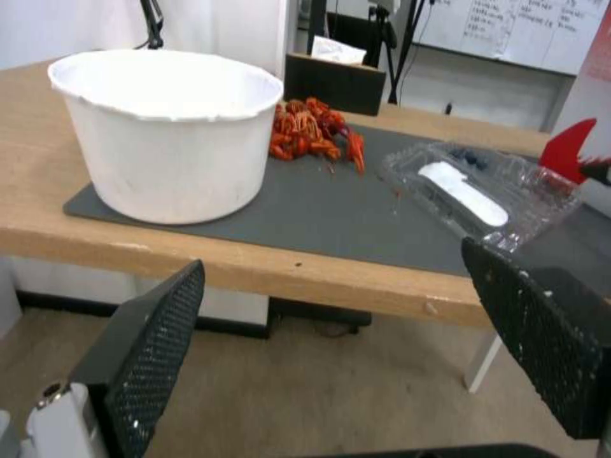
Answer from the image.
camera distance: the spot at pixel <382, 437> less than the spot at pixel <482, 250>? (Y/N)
N
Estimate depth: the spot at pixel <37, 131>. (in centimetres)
41.3 centimeters
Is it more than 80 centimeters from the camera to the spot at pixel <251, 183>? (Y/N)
N
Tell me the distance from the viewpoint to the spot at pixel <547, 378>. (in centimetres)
7.7 centimeters
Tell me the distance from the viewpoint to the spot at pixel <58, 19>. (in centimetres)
77.4 centimeters
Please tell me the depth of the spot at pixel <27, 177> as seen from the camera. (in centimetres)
33.4 centimeters
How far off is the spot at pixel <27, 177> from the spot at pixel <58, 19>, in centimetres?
65.2 centimeters
